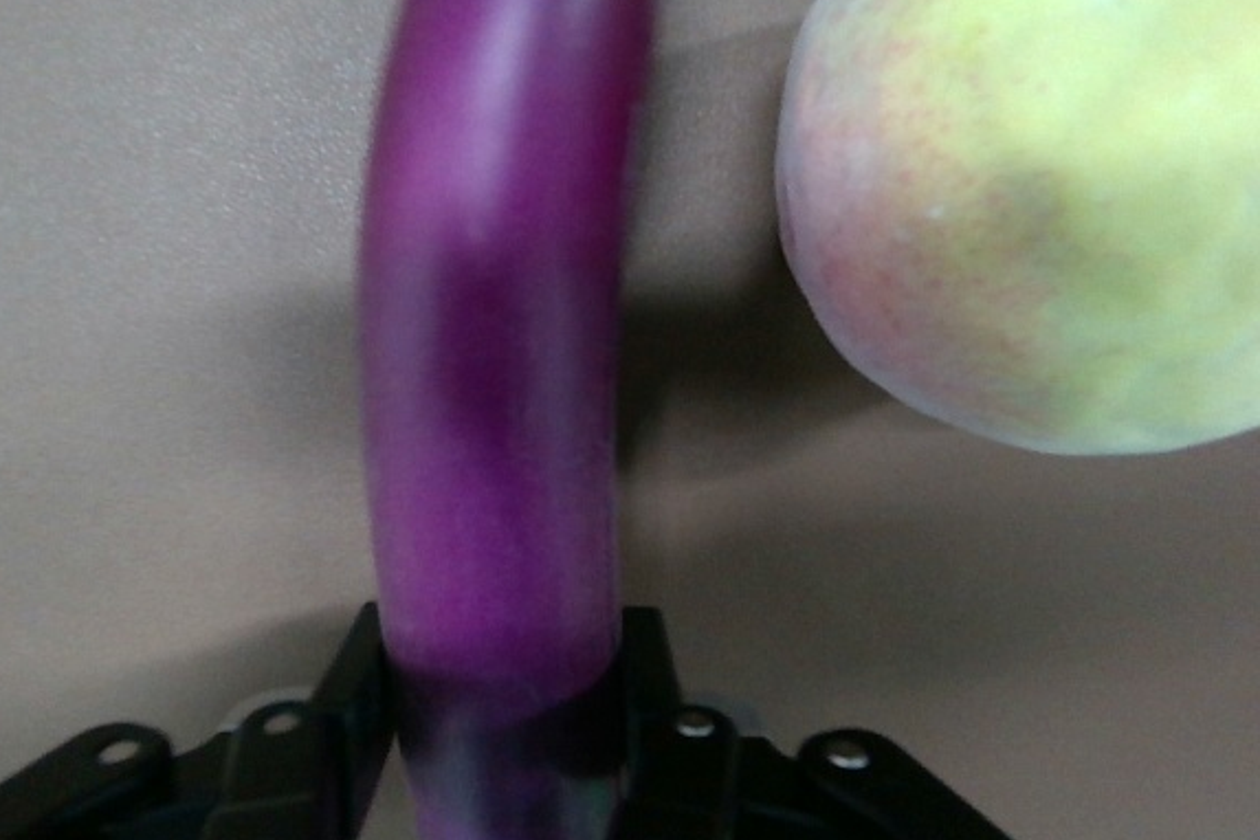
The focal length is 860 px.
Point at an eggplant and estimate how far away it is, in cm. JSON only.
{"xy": [520, 47], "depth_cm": 10.3}
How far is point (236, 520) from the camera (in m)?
0.16
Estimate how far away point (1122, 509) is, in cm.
16.7
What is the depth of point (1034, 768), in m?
0.18
